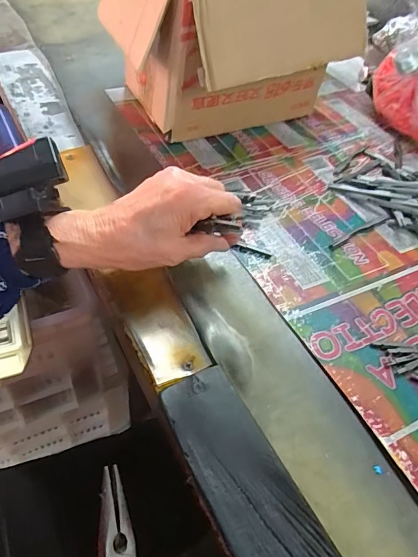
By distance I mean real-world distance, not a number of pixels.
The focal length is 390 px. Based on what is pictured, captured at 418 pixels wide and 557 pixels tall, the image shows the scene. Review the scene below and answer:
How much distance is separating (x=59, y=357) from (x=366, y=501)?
0.40 metres

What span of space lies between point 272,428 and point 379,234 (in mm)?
231

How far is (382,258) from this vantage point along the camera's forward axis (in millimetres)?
381

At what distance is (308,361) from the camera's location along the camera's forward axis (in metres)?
0.30

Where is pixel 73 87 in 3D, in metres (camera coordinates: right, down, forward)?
(-0.184, -0.256, 0.512)

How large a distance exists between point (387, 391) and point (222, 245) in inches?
6.30

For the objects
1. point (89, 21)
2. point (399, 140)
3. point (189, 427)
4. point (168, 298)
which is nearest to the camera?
point (189, 427)

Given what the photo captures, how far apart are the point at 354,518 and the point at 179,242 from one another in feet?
0.66

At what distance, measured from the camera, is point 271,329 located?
0.31 m

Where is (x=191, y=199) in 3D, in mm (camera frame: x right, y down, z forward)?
(-14, -55, 275)

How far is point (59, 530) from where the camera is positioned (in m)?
0.37

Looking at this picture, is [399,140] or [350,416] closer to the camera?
[350,416]

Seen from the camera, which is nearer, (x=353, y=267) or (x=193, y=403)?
(x=193, y=403)

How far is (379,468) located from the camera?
25.7 centimetres

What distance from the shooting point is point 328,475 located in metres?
0.25

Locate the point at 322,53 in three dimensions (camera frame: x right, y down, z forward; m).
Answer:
(0.111, -0.224, 0.410)

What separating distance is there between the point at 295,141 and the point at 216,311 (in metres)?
0.28

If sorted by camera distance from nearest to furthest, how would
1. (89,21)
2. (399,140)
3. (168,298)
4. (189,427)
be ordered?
(189,427)
(168,298)
(399,140)
(89,21)

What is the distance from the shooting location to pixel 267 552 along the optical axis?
0.693 feet

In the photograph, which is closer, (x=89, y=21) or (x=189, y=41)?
(x=189, y=41)

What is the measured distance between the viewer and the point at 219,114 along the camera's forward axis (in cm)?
45.4

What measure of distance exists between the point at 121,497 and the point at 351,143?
460mm

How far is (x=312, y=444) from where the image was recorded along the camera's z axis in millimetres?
260
